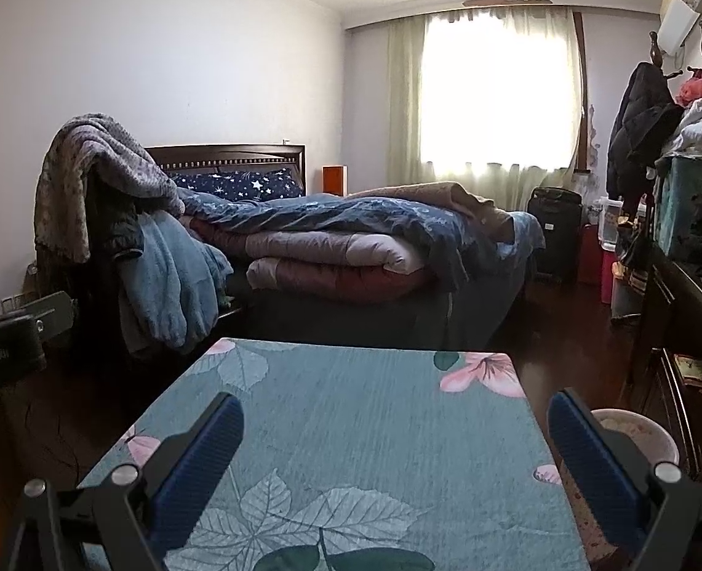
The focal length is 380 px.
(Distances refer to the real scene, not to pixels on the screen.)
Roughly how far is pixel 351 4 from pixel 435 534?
419.1 cm

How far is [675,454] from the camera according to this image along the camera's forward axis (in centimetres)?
40.3

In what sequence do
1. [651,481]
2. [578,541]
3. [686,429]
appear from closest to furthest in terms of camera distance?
[651,481] → [578,541] → [686,429]

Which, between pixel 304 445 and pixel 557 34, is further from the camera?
pixel 557 34

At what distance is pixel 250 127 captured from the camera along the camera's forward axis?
2850 millimetres

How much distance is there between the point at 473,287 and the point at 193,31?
2.663m

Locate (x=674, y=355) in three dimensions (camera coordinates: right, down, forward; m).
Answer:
(0.951, 0.212, 0.808)

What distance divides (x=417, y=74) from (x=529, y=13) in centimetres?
126.1

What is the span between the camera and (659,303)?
3.222 ft

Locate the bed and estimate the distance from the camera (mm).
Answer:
(366,241), 913 mm

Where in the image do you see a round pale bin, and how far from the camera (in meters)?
[643, 432], 0.508 meters

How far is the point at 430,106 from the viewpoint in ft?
10.629

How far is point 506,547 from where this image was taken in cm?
27.4

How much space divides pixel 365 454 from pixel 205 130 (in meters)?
2.711

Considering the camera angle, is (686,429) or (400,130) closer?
(686,429)

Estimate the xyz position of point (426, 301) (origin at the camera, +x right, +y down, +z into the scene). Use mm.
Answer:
(183, 39, 915)

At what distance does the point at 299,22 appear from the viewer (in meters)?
2.974

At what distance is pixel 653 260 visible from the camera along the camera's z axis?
115.3cm

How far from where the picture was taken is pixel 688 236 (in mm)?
691
